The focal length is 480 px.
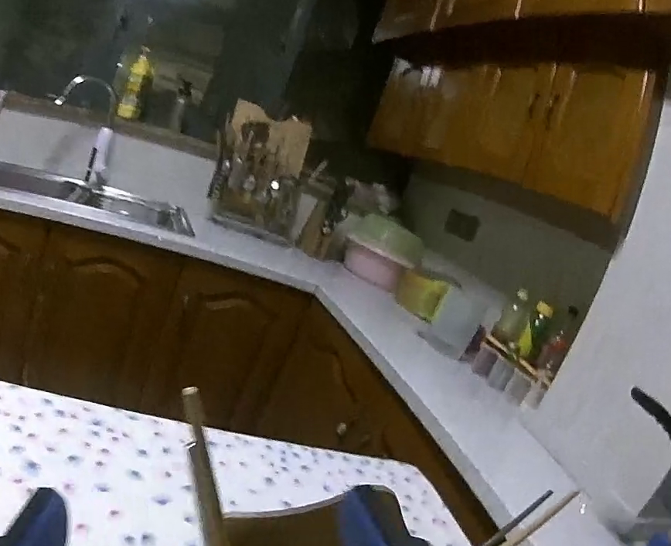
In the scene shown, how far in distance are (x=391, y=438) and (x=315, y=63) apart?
1.52 meters

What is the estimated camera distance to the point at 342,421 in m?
0.97

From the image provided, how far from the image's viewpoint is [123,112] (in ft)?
4.68

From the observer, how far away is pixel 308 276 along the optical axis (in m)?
1.33

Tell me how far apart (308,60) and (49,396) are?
5.615 ft

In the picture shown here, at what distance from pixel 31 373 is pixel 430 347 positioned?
1.04 metres

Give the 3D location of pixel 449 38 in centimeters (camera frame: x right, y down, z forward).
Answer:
(40.6, -75.0, 137.5)

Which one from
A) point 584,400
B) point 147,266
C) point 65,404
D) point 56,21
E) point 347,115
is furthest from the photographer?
point 347,115

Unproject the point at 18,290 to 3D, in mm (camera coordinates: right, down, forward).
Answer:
(-769, 16, 989)

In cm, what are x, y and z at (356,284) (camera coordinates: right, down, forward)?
(6.7, 3.6, 151.3)

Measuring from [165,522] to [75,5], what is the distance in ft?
5.96

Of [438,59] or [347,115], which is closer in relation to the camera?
[438,59]

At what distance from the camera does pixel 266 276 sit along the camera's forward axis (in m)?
1.23

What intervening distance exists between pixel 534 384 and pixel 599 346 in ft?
0.63

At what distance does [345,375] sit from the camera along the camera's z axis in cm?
102.0

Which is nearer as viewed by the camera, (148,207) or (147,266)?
(147,266)

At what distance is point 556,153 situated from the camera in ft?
3.32

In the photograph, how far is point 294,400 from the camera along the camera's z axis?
1.19m

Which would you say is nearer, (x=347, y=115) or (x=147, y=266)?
(x=147, y=266)

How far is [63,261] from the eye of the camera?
101.8cm

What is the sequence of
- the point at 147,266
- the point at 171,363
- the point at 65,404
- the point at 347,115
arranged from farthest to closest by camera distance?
the point at 347,115, the point at 171,363, the point at 147,266, the point at 65,404

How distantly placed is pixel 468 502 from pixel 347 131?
1596 millimetres

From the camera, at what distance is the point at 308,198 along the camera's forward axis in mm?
1639
